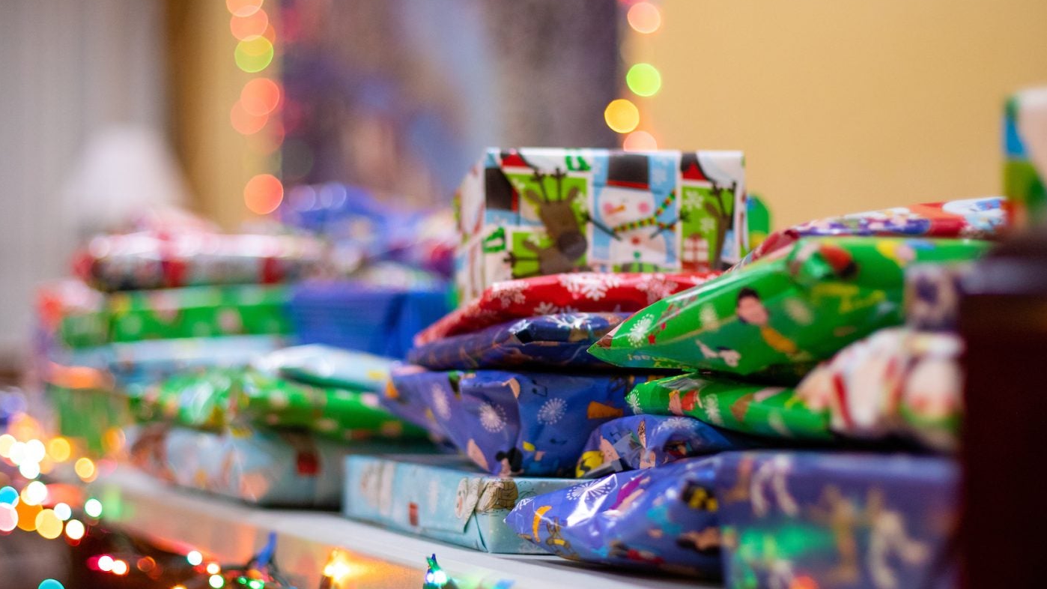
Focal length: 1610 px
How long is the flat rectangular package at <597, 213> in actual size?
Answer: About 250mm.
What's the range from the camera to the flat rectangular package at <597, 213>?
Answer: Close to 1388mm.
